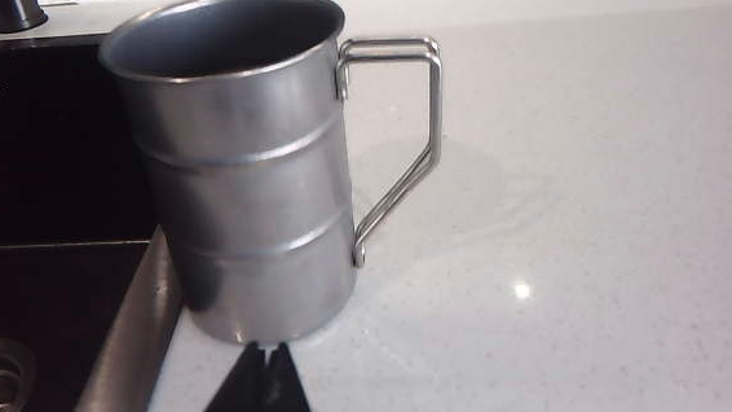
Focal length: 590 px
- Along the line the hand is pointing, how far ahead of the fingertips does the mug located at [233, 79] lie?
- 78 mm
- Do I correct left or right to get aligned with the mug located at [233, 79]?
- Left
